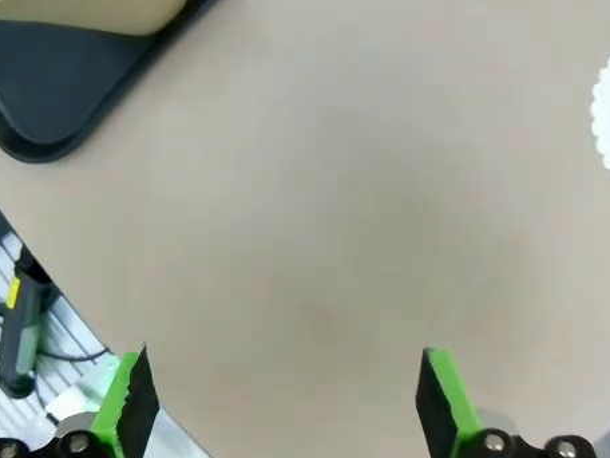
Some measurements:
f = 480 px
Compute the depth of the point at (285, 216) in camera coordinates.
12.1 inches
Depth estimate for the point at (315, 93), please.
11.4 inches
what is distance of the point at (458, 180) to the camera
11.4 inches
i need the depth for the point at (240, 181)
12.1 inches
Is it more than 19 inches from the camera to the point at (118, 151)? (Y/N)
N
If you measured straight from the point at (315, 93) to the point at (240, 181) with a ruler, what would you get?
2.9 inches
